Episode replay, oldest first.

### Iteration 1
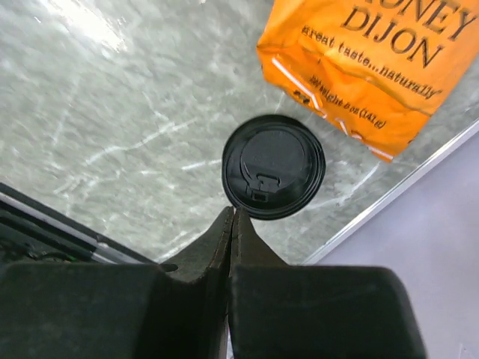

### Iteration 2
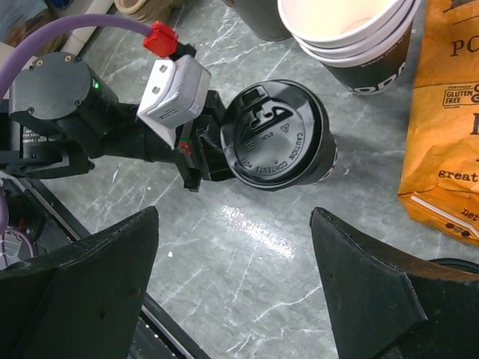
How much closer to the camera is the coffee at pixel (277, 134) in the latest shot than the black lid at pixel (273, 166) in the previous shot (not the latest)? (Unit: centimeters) 6.7 centimeters.
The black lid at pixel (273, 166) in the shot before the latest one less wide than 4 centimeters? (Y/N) N.
